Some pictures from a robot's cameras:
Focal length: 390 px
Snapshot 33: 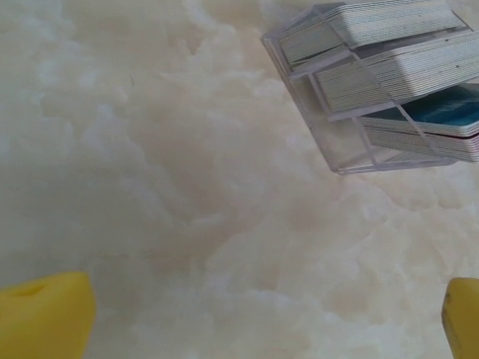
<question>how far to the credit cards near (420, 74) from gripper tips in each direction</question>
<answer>Right 6.5 centimeters, up 2.9 centimeters, forward 9.6 centimeters</answer>
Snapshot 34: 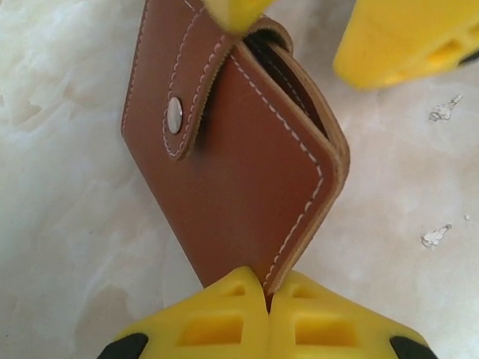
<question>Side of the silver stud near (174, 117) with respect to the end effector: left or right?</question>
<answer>Left</answer>
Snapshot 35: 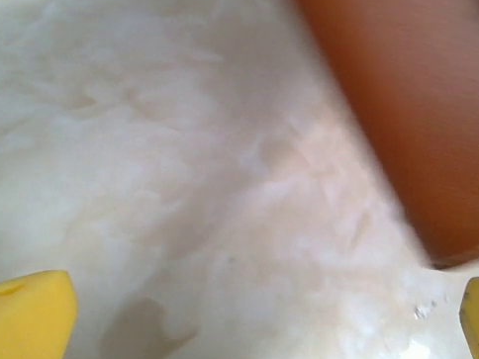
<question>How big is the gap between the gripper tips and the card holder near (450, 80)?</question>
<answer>~6.3 centimeters</answer>
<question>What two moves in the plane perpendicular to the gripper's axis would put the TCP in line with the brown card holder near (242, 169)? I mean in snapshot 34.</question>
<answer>Left 0.6 centimeters, up 2.7 centimeters</answer>
